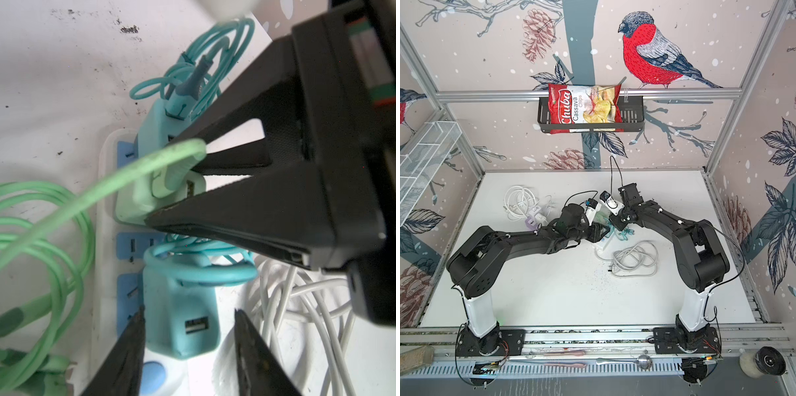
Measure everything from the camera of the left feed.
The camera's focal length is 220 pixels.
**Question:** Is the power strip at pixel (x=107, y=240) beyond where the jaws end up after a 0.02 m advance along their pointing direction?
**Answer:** yep

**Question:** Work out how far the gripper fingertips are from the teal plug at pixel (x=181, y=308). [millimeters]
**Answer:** 10 mm

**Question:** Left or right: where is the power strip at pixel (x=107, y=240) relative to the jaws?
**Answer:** left

